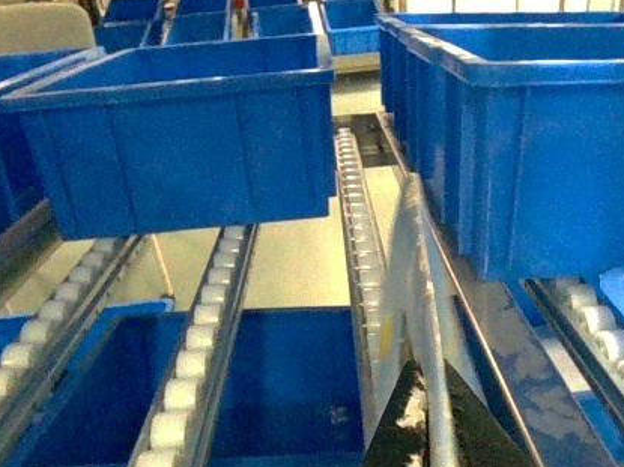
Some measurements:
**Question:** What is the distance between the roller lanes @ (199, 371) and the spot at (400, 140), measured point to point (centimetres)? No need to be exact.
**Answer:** about 49 cm

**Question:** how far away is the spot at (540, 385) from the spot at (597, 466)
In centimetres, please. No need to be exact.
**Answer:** about 7 cm

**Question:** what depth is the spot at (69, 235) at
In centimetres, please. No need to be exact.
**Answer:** about 72 cm

